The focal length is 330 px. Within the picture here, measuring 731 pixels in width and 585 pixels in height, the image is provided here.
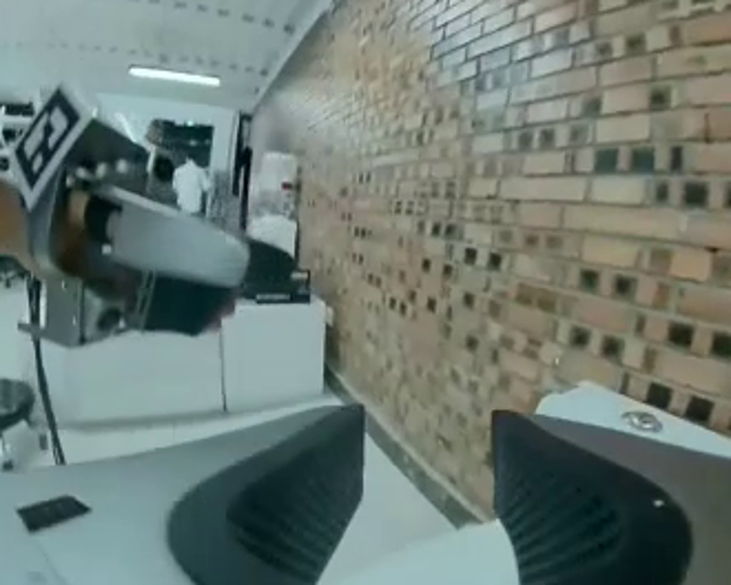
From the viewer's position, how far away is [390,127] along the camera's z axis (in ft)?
4.044

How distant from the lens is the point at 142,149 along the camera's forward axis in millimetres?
202

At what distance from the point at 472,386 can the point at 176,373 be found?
4.126ft

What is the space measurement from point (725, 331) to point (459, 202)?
0.721 metres

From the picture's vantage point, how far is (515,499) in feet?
0.327

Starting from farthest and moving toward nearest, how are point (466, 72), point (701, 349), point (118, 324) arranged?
point (466, 72), point (701, 349), point (118, 324)

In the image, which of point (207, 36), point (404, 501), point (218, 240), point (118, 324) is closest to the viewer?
point (218, 240)

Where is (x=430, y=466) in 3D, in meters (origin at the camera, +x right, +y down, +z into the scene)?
(0.213, 0.622, 1.123)

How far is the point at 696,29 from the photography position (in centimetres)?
29.4

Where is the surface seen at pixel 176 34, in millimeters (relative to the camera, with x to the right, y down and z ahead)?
(-2405, -2932, 3106)

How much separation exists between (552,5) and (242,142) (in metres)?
3.095

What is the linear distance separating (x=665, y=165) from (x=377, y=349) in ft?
3.922

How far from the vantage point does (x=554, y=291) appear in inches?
25.89

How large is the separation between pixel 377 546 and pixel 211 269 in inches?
44.14

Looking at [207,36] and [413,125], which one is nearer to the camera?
[413,125]

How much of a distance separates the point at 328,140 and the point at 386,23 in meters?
0.748

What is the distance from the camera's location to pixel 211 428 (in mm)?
1451

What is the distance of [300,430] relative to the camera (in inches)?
3.94

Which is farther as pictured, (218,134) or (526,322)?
(218,134)

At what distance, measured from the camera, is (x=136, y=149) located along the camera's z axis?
0.647 ft

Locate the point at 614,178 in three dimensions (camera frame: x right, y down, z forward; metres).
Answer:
(0.475, -0.211, 0.503)

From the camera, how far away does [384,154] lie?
4.208 feet

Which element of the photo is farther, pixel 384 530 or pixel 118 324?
pixel 384 530
